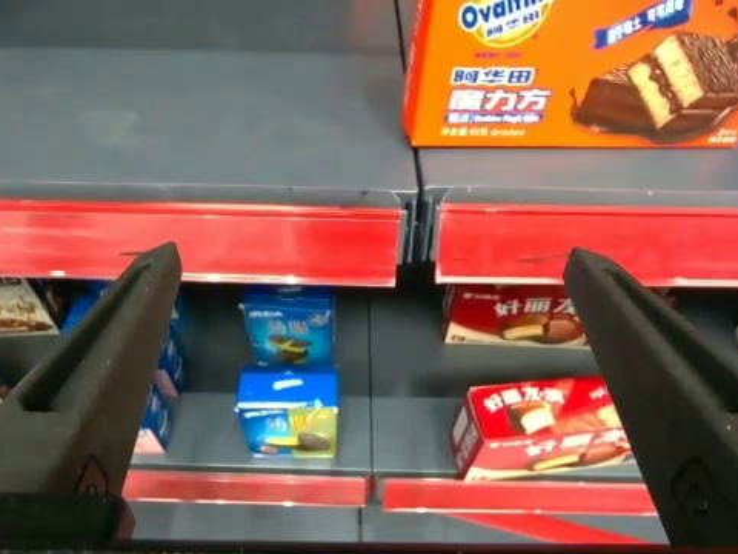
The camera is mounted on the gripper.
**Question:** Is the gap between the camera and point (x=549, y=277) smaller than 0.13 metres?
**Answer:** no

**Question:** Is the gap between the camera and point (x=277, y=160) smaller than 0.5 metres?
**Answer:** yes

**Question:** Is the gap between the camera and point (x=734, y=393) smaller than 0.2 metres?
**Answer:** yes

